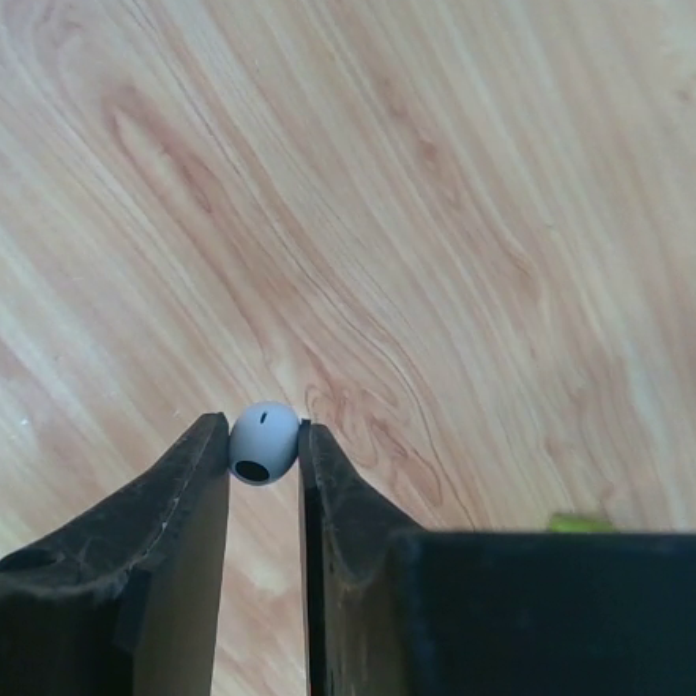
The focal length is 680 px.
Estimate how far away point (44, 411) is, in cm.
26.5
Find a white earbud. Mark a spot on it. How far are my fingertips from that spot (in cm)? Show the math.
Where the fingertips would meet: at (262, 433), depth ~ 14.9 cm
White earbud: at (261, 449), depth ~ 13.7 cm
Forward = object depth - fingertip depth = 13.7 - 14.9 = -1.2 cm
Right of the fingertips ~ 0.0 cm
Down from the fingertips ~ 0.2 cm
Total distance = sqrt(forward**2 + right**2 + down**2) = sqrt((-1.2)**2 + 0.0**2 + 0.2**2) = 1.2 cm
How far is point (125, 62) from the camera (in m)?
0.224
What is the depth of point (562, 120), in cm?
24.3
